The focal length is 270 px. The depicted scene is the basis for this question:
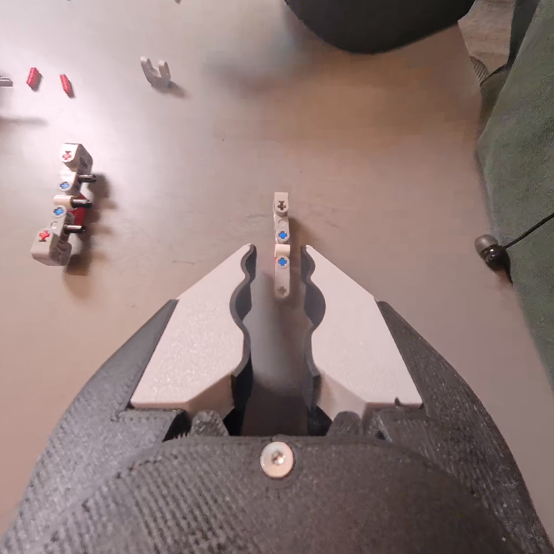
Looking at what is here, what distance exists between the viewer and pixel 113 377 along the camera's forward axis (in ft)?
0.228

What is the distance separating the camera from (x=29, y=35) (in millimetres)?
202

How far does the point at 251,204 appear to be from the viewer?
175mm

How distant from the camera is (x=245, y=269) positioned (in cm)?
11.5

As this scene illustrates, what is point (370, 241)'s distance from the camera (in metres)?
0.175

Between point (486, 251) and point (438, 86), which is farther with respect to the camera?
point (438, 86)

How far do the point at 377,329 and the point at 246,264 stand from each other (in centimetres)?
6.0

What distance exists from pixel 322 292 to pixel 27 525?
0.086 metres

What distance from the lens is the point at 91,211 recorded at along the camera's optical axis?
16.3 cm

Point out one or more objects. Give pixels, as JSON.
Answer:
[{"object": "black cord", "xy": [492, 254]}]

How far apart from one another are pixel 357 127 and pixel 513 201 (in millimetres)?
116

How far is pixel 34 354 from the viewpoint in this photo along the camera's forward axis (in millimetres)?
137

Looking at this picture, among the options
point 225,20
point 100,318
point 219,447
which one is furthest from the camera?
point 225,20

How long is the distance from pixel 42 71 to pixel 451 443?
304mm

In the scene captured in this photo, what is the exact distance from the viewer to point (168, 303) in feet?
0.309

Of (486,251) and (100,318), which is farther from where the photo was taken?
(486,251)

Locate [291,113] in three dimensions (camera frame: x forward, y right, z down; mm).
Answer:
(202, 11, -123)

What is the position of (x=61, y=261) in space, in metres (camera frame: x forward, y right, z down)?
(0.143, -0.112, -0.008)
